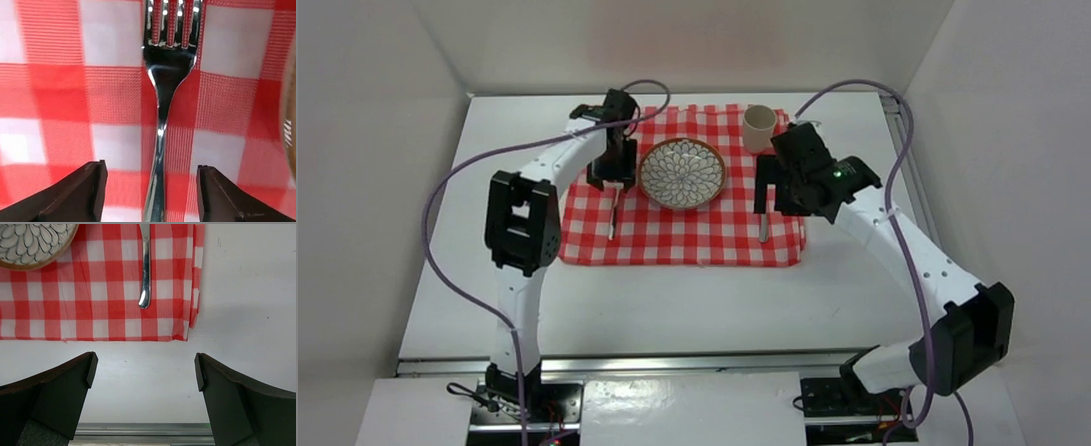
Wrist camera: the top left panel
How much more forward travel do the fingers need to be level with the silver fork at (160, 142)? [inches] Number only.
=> 1.0
